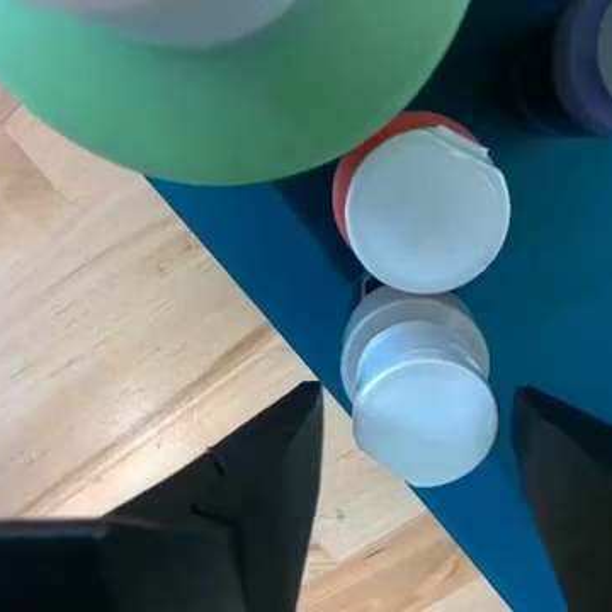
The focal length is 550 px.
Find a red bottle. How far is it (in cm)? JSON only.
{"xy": [424, 201], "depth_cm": 8.9}
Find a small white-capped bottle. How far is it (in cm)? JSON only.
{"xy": [417, 390], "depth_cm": 10.0}
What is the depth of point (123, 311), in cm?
20.0
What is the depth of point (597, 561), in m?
0.075
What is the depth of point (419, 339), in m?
0.104
